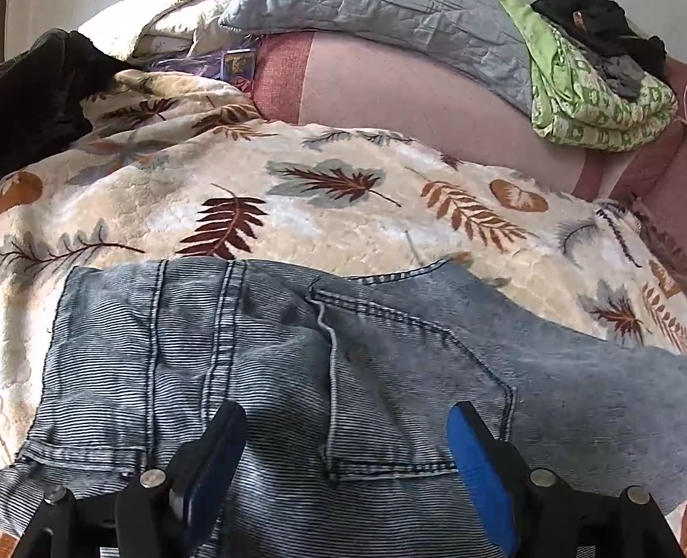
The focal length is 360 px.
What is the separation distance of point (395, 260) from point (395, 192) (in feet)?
0.457

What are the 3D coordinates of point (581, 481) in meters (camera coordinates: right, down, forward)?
(0.149, 0.121, 0.158)

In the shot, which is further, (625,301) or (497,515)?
(625,301)

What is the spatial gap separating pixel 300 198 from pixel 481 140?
0.457 m

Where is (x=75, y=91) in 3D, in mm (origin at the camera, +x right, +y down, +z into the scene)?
(-444, -331, 412)

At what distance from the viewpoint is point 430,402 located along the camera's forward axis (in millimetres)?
181

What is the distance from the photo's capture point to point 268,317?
17.5 centimetres

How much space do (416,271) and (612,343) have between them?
0.735 feet

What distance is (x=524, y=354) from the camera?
234 mm

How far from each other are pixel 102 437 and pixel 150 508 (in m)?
0.080

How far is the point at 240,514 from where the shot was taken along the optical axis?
106mm

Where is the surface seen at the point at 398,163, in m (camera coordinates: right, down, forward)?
(0.078, -0.165, 0.487)

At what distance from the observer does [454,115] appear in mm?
603

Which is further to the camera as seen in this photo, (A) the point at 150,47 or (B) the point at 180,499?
(A) the point at 150,47

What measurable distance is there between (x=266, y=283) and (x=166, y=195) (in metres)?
0.191

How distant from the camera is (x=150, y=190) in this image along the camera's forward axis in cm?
29.3

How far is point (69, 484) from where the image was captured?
0.092 m

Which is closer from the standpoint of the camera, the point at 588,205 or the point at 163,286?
the point at 163,286

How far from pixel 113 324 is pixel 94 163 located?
0.285 metres

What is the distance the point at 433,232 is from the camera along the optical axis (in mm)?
365

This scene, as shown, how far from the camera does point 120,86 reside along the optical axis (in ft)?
1.662

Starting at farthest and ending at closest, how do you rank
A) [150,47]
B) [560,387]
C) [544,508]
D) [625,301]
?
[150,47] → [625,301] → [560,387] → [544,508]

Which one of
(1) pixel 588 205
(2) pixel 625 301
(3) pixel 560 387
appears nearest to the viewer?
(3) pixel 560 387
